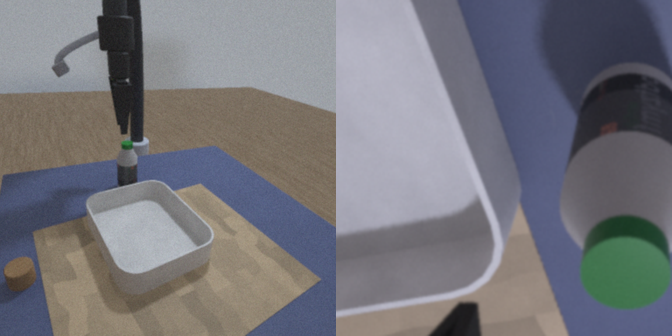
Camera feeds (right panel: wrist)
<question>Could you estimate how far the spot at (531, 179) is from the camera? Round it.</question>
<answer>13 inches.</answer>
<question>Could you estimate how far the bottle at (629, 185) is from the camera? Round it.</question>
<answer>8 inches.</answer>
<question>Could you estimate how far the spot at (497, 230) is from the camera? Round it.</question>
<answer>12 inches.</answer>
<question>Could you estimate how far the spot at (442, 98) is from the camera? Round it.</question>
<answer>11 inches.</answer>
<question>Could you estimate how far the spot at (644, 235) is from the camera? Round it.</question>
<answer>8 inches.</answer>
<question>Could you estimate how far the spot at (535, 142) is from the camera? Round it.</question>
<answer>13 inches.</answer>
